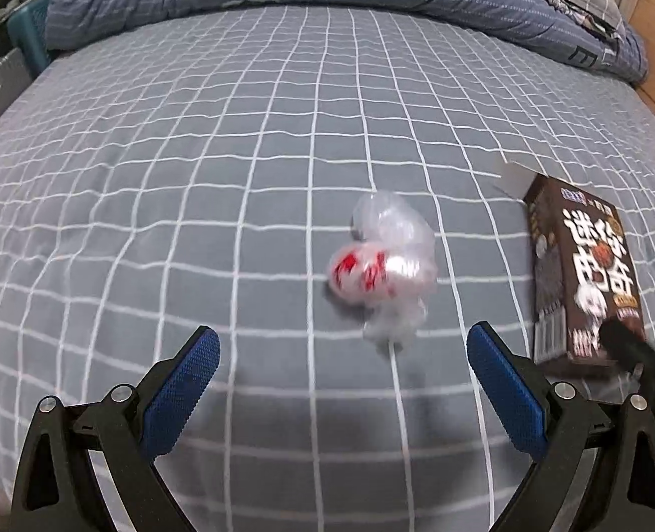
How far back from the lens is the grey checked bedsheet located at 194,167 in centimetres?
around 24.2cm
What depth would a depth sensor at the camera report for the box located at 580,267 in centimetres?
around 15.6cm
Estimate how far from the lens the spot at pixel 381,310 is. Measure in centimetres.
around 16.0cm
What's the camera-distance offset of the spot at pixel 123,247 beyond the spot at pixel 280,368 in centimetres?
around 2.9cm
Camera distance of the spot at pixel 153,263 in centimetres?
around 19.4cm
How far away does the spot at pixel 524,254 sit from the point where this was shot in centimetres?
around 21.3cm
Is the camera more than 51cm away from the spot at pixel 504,274?
no
What's the camera depth reading for the spot at pixel 256,477 in centimetres?
around 13.5cm
